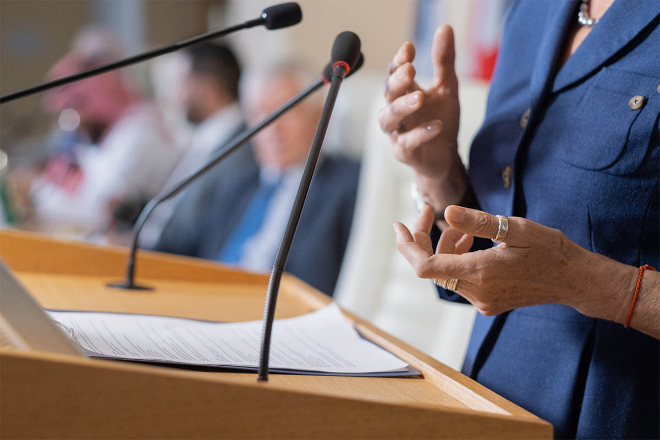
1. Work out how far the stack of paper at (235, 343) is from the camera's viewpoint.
91.4 centimeters
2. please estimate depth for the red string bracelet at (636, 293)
87.8 centimeters
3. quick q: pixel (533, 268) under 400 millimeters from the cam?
Nope
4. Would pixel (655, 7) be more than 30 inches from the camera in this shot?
Yep
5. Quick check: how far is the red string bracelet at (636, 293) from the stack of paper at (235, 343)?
36.9 centimeters
